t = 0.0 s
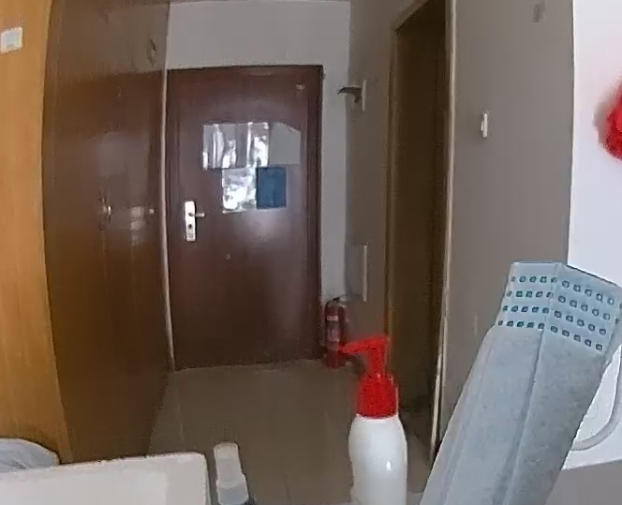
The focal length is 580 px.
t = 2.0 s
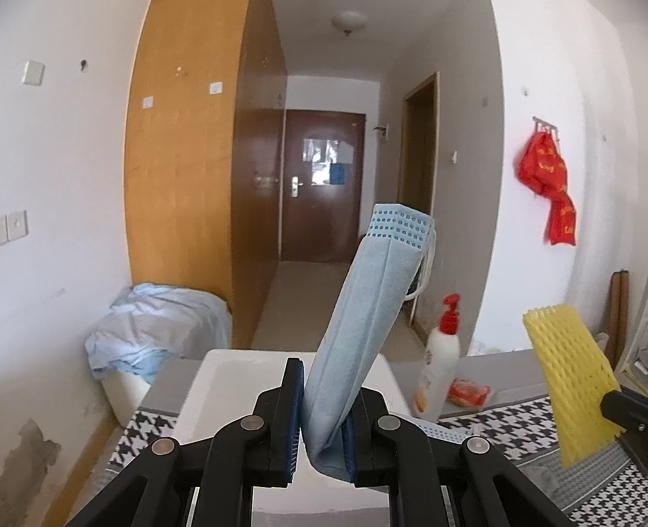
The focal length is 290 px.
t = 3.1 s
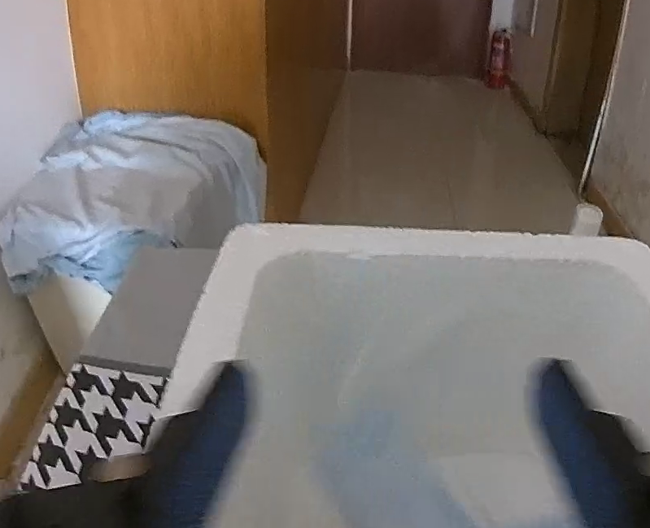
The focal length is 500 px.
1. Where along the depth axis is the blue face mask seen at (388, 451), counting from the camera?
The depth is 0.24 meters.
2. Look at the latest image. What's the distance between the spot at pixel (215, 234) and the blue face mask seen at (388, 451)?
About 0.96 meters, straight-line.
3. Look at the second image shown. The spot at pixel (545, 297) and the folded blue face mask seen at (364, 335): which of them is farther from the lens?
Looks like the spot at pixel (545, 297).
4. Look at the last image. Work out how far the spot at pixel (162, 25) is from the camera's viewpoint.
I'd say 1.16 meters.
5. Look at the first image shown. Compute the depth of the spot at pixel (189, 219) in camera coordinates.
About 3.80 meters from the camera.
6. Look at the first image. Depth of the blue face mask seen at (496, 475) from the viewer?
Approximately 0.07 meters.
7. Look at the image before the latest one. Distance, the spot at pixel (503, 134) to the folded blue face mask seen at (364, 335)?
About 1.52 meters, straight-line.
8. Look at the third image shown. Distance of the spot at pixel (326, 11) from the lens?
The camera is 2.20 meters from the spot at pixel (326, 11).
